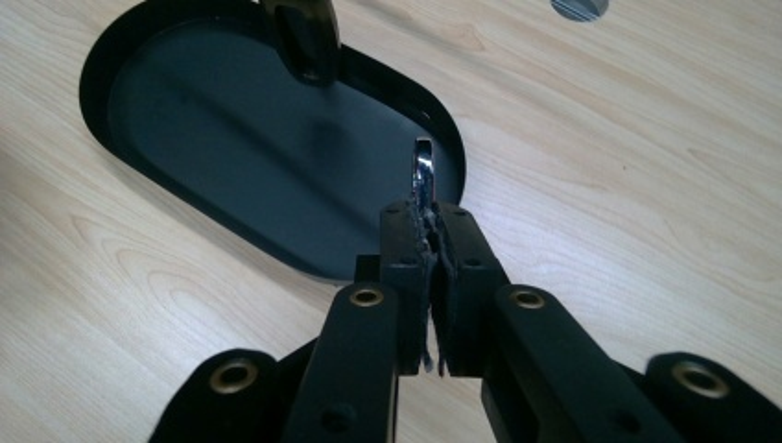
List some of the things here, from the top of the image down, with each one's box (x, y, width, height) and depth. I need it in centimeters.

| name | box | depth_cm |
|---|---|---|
| black plastic object | [79, 0, 386, 281] | 30.8 |
| round metal object | [350, 288, 34, 20] | 9.4 |
| round metal object | [511, 290, 35, 20] | 9.2 |
| round metal object | [210, 358, 48, 37] | 7.5 |
| round metal object | [671, 362, 59, 37] | 7.1 |

